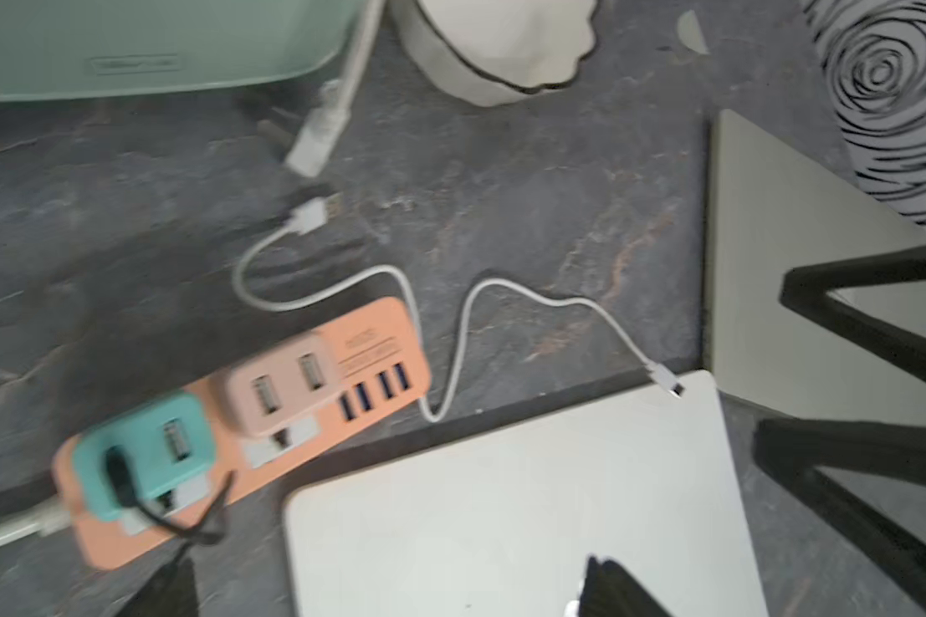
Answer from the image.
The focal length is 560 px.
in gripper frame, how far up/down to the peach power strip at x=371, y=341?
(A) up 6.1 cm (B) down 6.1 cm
B
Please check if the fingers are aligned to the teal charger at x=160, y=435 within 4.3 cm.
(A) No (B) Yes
A
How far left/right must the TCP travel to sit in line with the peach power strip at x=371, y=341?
Left 0.6 cm
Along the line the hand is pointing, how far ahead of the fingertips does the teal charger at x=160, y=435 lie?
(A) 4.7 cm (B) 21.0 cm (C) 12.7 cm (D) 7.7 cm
D
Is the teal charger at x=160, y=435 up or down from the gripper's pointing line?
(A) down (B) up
A
